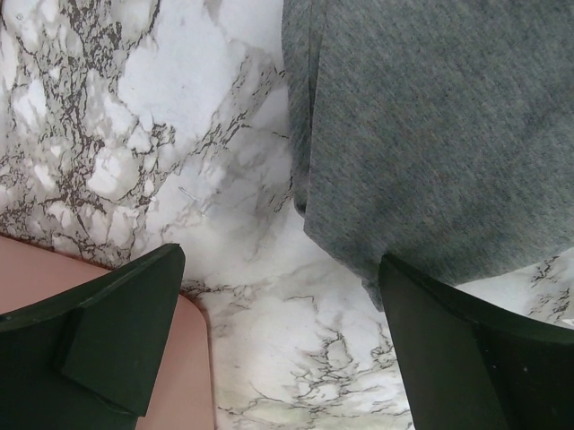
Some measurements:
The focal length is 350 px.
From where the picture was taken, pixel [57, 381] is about 7.4 centimeters away.
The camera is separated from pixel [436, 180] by 12.6 centimeters.
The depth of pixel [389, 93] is 11.5 centimeters.
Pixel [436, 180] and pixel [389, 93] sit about 3.5 centimeters from each other.
